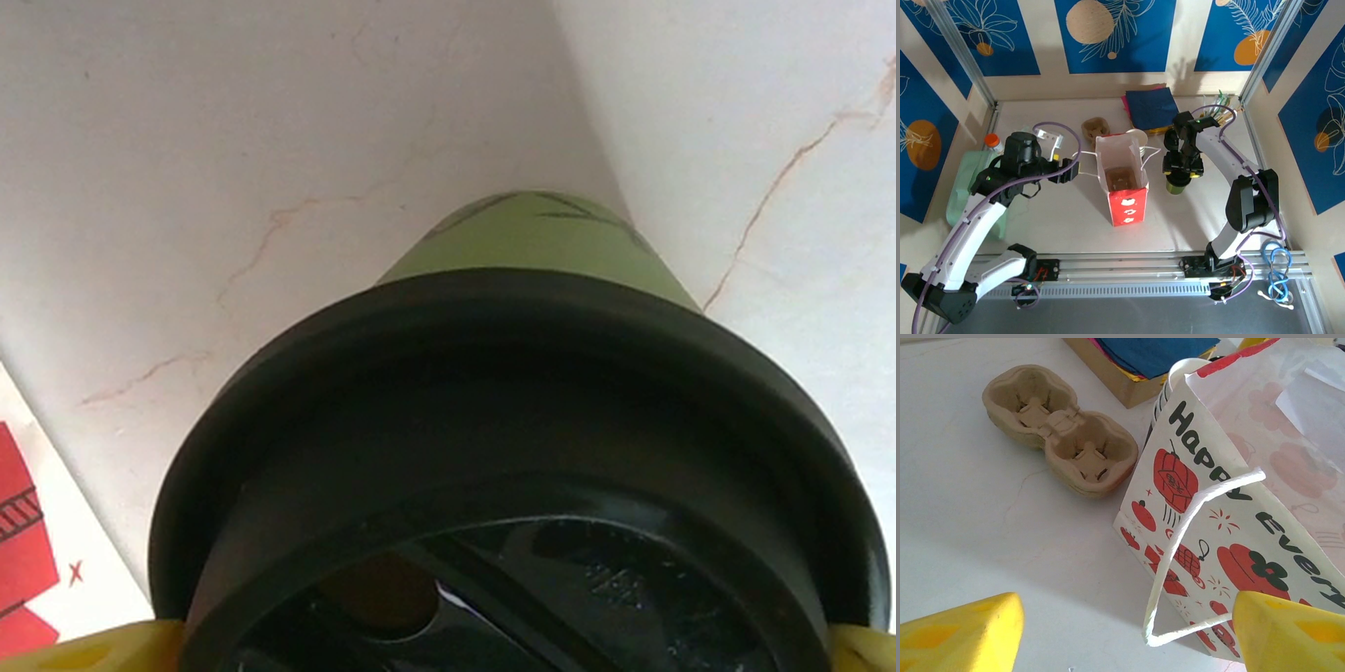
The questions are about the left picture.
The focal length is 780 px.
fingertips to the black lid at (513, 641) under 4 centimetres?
Yep.
